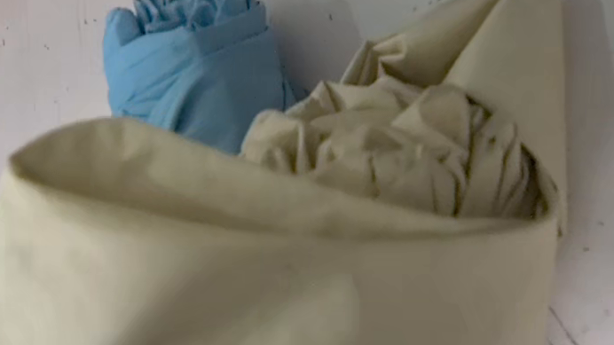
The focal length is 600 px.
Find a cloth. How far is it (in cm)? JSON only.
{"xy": [192, 67], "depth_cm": 15.5}
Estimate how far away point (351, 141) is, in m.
0.107
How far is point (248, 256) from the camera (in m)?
0.084
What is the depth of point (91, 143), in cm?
9.3
